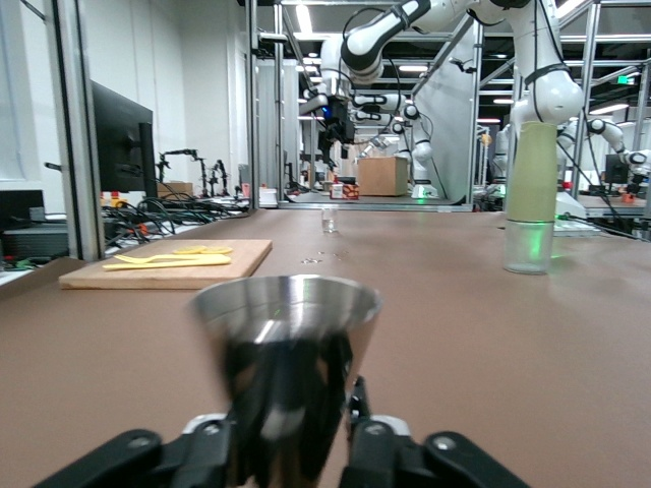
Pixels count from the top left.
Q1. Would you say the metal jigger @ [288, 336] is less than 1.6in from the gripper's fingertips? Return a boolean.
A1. false

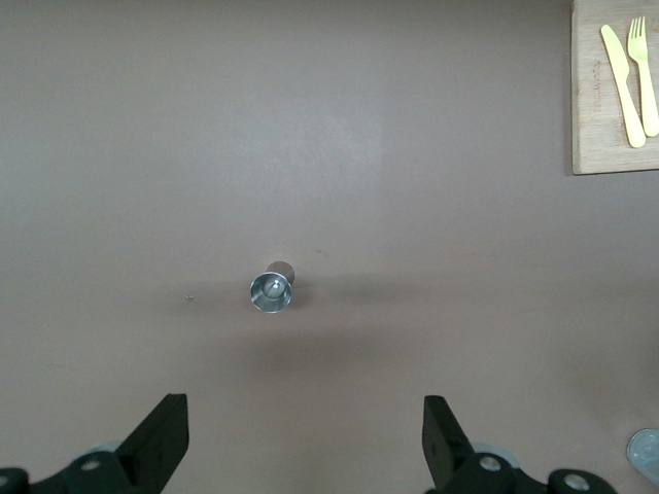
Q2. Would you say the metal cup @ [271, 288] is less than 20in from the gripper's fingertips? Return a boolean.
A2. true

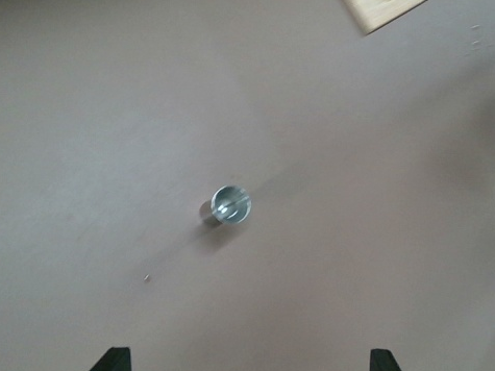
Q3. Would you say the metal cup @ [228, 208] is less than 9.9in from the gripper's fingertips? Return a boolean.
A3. false

